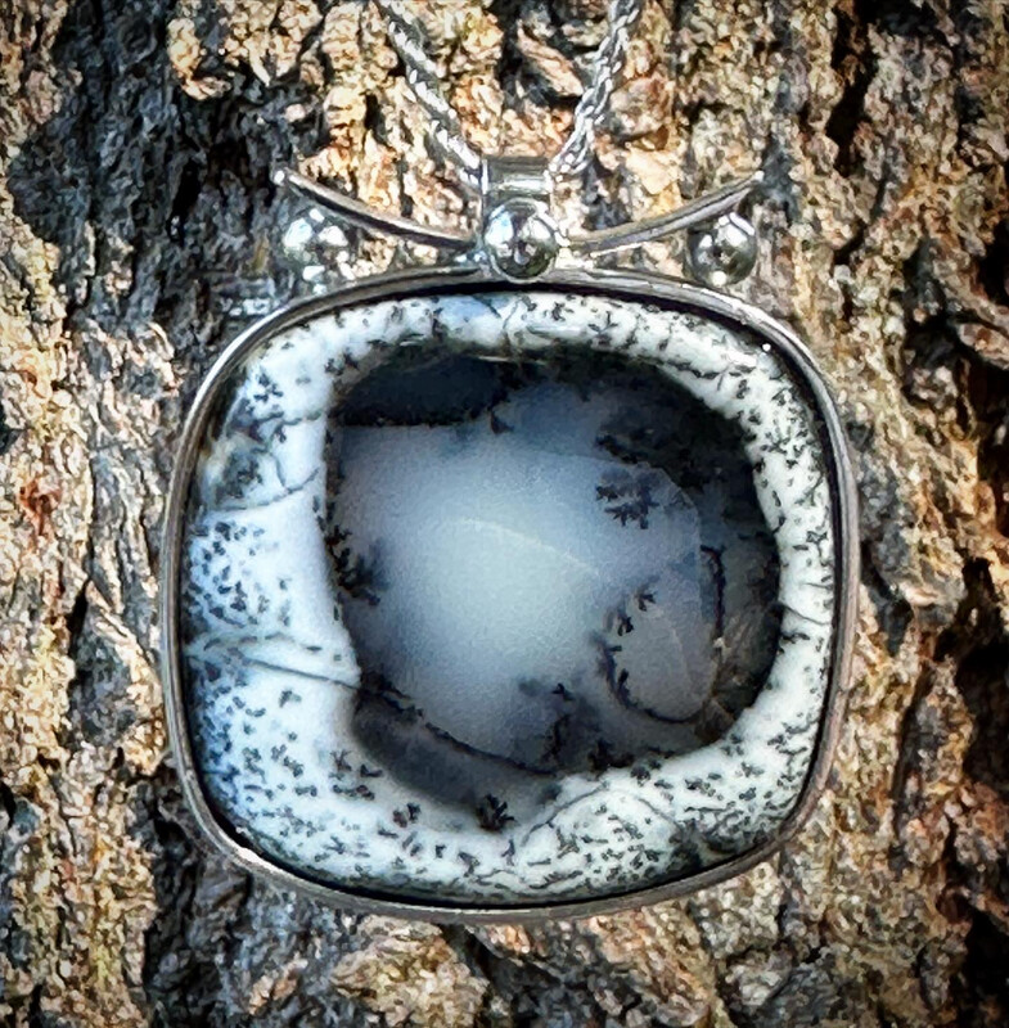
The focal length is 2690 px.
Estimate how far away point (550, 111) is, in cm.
14.7
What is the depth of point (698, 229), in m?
0.139
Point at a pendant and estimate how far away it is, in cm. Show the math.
Location: (512, 576)
Endpoints: (250, 869), (748, 185)
Size in pixels = √((748 - 250)² + (869 - 185)²) = 846 px
True size ≈ 4.4 cm
Distance = focal length × true size / size in pixels = 2690 × 4.4 / 846 = 14.0 cm
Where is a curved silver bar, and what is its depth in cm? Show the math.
Location: (669, 220)
Endpoints: (573, 251), (761, 181)
Size in pixels = √((761 - 573)² + (251 - 181)²) = 201 px
True size ≈ 1.0 cm
Distance = focal length × true size / size in pixels = 2690 × 1.0 / 201 = 13.4 cm
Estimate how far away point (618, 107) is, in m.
0.147
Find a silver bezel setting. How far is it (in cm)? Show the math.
Location: (490, 282)
Endpoints: (166, 713), (839, 436)
Size in pixels = √((839 - 166)² + (713 - 436)²) = 728 px
True size ≈ 3.7 cm
Distance = focal length × true size / size in pixels = 2690 × 3.7 / 728 = 13.7 cm
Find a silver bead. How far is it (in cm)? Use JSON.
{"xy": [521, 239], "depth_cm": 13.4}
